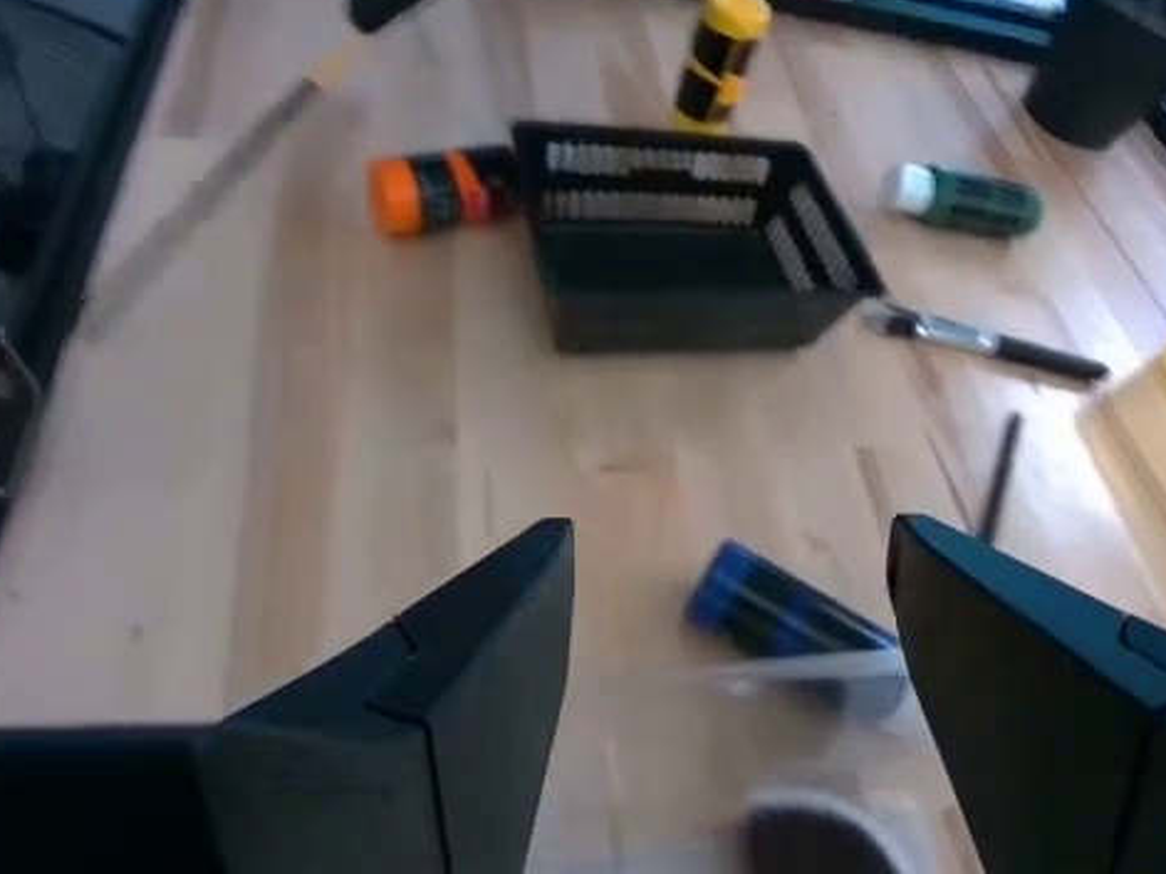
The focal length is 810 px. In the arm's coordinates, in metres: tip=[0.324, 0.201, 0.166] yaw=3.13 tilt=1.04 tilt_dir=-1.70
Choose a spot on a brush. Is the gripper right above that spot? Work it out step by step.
Brush: at (142, 266)
Going straight down, the gripper lands at: (595, 840)
Gap right in the image ≈ -0.201 m
Gap up in the image ≈ 0.199 m
Image right, in the arm's axes = (cos(yaw), sin(yaw)) = (cos(3.13), sin(3.13)) = (-1.000, 0.012)
Image up, in the arm's axes = (-sin(yaw), cos(yaw)) = (-0.012, -1.000)
Move = gap right × image right + gap up × image up = -0.201 × (-1.000, 0.012) + 0.199 × (-0.012, -1.000) = (0.199, -0.201) m
Target = tip + move = (0.324, 0.201) + (0.199, -0.201) = (0.523, 0.000) m
Distance to move = √(0.199² + (-0.201)²) = 0.283 m
Lined up (within 0.02 m)? 0.283 ≥ 0.02, so no
